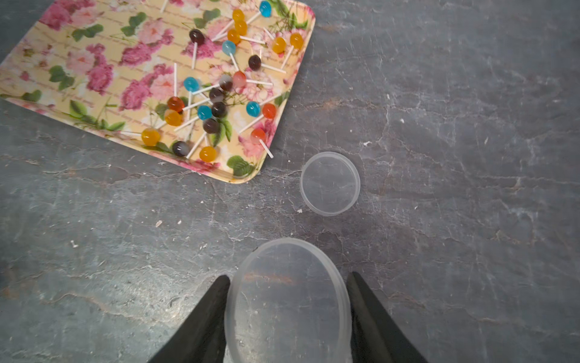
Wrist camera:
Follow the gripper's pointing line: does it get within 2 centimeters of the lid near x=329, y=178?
No
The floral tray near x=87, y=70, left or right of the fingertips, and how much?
22.4 centimeters left
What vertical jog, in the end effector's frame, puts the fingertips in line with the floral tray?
8.5 centimeters up
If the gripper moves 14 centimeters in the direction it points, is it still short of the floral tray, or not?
Yes
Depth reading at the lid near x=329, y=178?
19.5 centimeters
